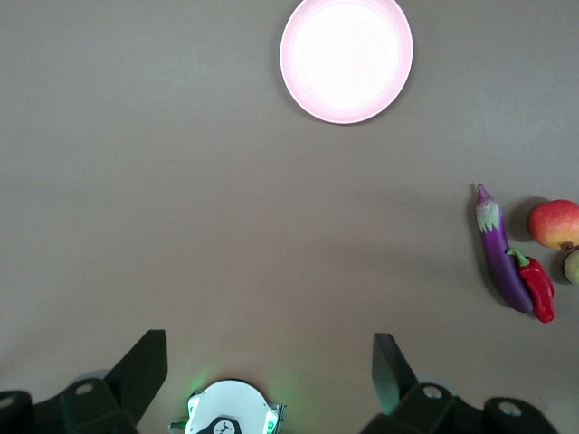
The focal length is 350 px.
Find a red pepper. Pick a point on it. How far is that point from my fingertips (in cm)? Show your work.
Where the fingertips would meet: at (270, 353), depth ≈ 16.4 cm
Red pepper: at (537, 282), depth ≈ 59.0 cm
Ahead = object depth − fingertip depth = 59.0 − 16.4 = 42.6 cm
Right of the fingertips ≈ 42.7 cm
Down from the fingertips ≈ 4.3 cm
Straight-line distance = √(ahead² + right² + down²) = √(42.6² + 42.7² + 4.3²) = 60.5 cm
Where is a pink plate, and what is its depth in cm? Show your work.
Pixel: (346, 49)
Edges: (280, 61), (411, 61)
Size in the image = 411 − 280 = 131 px
Physical size ≈ 19.8 cm
Distance = focal length × physical size ÷ size in the image = 350 × 19.8 ÷ 131 = 52.9 cm
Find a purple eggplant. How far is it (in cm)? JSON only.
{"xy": [507, 280], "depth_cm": 59.4}
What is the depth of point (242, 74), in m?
0.565
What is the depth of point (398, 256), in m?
0.627
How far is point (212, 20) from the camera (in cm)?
54.7
